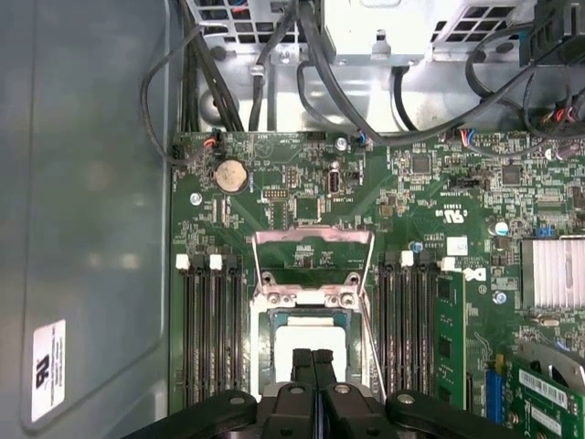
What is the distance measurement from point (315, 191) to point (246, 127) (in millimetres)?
69

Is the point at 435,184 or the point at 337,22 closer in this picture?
the point at 337,22

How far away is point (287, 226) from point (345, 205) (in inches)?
1.55

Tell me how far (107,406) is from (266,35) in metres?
0.228

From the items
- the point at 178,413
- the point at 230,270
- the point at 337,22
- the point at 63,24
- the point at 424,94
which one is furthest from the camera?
the point at 424,94

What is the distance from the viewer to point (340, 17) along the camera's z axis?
0.511 feet

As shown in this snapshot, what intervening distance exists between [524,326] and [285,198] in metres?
0.172

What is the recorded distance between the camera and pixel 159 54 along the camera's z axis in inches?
8.76

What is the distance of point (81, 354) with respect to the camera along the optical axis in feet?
0.468

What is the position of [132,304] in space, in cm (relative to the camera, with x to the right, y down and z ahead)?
(-8.2, 4.2, 18.7)

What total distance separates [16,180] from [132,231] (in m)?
0.083

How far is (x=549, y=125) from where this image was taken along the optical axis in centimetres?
22.7

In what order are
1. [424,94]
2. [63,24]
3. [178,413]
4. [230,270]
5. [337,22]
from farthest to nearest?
[424,94] → [230,270] → [337,22] → [63,24] → [178,413]

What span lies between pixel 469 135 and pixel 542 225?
0.078m

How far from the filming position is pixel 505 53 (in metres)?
0.251

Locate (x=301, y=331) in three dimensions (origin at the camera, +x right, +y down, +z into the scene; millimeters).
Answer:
(7, 66, 222)

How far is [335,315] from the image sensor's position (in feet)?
0.740

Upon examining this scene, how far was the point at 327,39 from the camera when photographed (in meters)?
0.158

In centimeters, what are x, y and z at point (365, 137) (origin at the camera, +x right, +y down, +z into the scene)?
(4.7, -5.4, 22.7)

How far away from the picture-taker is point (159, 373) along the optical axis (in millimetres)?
221

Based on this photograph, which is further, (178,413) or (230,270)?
(230,270)

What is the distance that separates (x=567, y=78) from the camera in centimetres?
22.3

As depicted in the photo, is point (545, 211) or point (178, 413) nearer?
point (178, 413)
